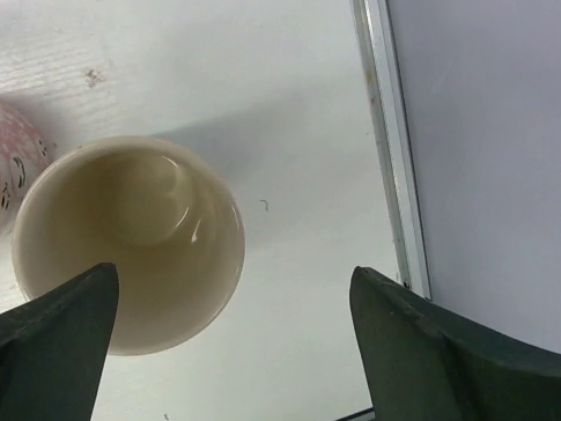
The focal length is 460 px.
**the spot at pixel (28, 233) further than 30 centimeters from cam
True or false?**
False

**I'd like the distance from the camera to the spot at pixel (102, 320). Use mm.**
About 127 millimeters.

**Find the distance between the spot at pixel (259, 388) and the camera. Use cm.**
Roughly 36.6 centimeters.

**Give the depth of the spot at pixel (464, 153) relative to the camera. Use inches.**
I'd estimate 13.6 inches.

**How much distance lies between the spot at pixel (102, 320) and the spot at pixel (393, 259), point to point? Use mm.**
Roughly 283 millimeters.

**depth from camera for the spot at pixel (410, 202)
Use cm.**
The spot at pixel (410, 202) sits about 37.7 centimeters away.

